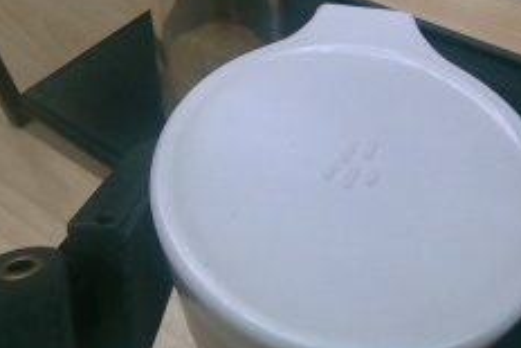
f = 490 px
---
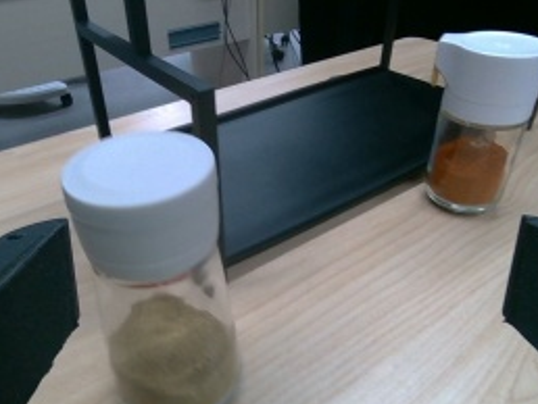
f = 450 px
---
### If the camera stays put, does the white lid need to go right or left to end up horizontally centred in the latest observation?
right

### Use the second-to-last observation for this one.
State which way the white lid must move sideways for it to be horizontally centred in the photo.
left

